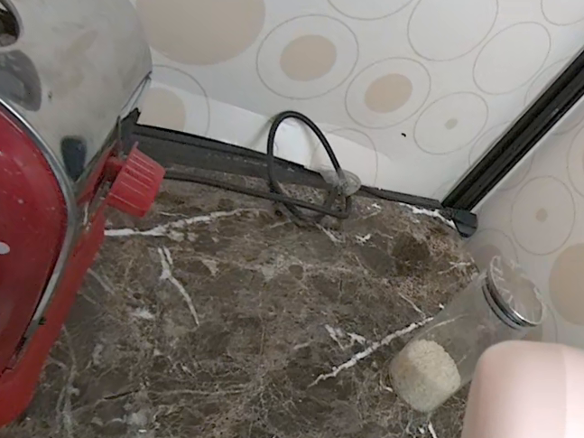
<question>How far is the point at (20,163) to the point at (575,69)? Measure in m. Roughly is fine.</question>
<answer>0.68 meters.</answer>
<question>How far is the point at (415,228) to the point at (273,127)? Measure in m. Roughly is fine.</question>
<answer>0.20 meters.</answer>
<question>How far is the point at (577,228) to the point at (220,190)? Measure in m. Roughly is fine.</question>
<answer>0.46 meters.</answer>
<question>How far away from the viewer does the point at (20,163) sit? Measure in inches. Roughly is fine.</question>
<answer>11 inches.</answer>
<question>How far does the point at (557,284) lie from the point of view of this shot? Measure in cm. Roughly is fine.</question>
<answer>77 centimeters.</answer>
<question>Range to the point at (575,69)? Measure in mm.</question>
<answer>758 millimeters.</answer>
